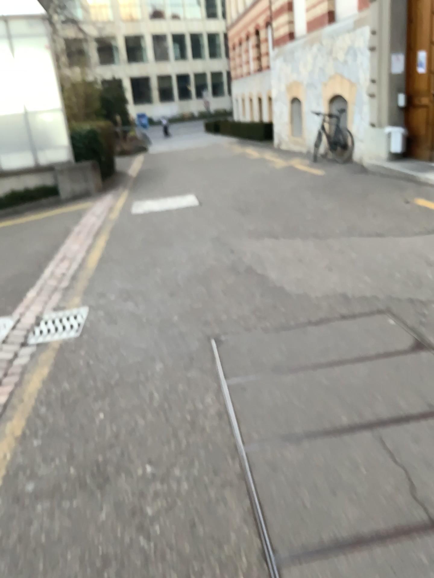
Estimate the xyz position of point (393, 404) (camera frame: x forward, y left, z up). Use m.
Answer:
(2.24, -0.81, -0.56)

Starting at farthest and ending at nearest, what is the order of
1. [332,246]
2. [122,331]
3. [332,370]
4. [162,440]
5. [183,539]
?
1. [332,246]
2. [122,331]
3. [332,370]
4. [162,440]
5. [183,539]

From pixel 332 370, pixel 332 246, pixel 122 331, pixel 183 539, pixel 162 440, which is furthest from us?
pixel 332 246

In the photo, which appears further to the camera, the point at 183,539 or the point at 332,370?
the point at 332,370

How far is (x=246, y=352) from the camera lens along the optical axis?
2.87 metres

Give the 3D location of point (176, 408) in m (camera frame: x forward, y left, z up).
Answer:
(2.40, 0.20, -0.62)

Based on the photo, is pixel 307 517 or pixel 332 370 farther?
pixel 332 370

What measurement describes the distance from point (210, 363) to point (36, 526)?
1251 millimetres

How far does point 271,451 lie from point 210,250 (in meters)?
3.07

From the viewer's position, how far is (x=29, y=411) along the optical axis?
8.41 feet

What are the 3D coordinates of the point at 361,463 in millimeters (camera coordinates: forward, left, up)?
(1900, -566, -701)

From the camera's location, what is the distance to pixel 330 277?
386 cm

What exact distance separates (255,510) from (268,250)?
3.18 m

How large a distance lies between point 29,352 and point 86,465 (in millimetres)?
1412

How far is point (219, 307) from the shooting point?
356cm

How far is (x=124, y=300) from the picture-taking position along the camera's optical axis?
3.92 m

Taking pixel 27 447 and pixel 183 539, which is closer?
pixel 183 539

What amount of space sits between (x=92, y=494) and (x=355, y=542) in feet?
3.25

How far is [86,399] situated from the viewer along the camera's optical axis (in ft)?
8.48

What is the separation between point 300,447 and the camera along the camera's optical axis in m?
2.02

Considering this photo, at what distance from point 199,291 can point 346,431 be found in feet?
6.63

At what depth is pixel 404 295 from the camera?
3363mm

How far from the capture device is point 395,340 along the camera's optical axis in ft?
9.16
